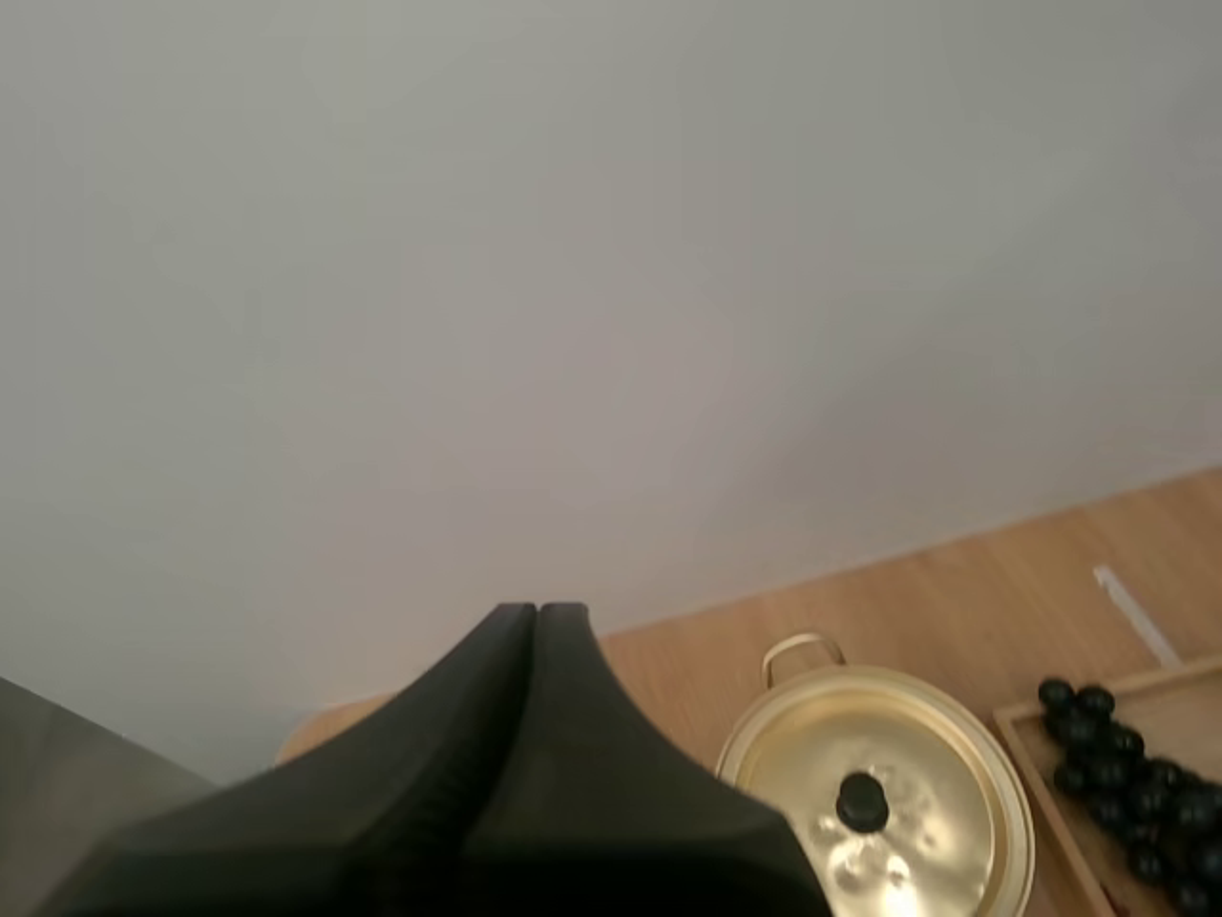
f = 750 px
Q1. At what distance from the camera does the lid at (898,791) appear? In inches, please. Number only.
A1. 16.3

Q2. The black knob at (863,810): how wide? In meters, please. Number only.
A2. 0.026

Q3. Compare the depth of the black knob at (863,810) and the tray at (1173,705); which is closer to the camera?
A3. black knob

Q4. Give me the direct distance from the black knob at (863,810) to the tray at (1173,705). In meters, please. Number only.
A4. 0.237

